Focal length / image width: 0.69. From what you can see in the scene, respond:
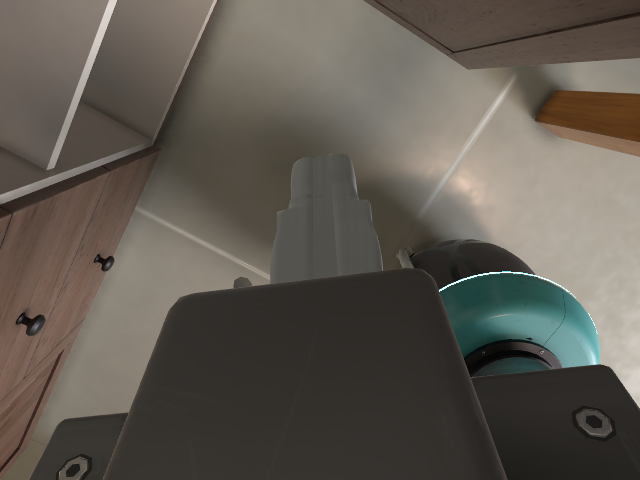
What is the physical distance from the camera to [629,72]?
933 mm

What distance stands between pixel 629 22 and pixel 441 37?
449 mm

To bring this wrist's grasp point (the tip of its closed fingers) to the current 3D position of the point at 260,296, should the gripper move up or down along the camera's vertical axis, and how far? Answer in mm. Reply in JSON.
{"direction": "down", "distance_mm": 30}

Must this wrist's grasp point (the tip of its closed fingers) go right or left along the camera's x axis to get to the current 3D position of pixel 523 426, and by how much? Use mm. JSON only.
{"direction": "right", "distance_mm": 24}

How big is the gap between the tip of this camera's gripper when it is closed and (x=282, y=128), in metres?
0.84

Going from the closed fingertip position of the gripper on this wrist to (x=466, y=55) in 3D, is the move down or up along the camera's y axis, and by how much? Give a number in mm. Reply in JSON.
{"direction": "up", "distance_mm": 292}

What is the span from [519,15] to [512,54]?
0.468 feet

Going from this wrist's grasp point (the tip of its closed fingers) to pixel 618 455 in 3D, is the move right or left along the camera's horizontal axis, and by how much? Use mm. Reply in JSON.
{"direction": "right", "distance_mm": 33}

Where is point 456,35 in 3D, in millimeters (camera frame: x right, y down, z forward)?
(212, -318, 691)

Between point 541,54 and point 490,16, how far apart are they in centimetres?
7.8

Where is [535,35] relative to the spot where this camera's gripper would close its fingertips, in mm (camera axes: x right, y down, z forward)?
(237, -202, 326)

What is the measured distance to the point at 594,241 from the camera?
1.06 meters

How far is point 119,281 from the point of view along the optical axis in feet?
3.63

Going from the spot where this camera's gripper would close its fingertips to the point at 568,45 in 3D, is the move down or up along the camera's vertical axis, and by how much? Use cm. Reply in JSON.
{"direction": "up", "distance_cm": 17.8}

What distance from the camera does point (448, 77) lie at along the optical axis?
0.94m

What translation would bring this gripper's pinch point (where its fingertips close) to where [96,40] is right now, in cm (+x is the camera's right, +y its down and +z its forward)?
(-26.6, -21.2, 35.9)

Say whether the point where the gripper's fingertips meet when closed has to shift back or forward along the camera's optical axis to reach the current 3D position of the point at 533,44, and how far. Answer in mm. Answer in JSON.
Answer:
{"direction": "forward", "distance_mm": 352}

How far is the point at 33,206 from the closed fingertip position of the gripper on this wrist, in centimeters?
48.5

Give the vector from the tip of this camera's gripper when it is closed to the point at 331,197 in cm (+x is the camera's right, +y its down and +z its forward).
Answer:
(0.2, 1.1, -3.3)

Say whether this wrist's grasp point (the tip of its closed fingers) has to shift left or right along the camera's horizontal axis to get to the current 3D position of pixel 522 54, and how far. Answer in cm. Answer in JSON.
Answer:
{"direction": "right", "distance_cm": 26.2}
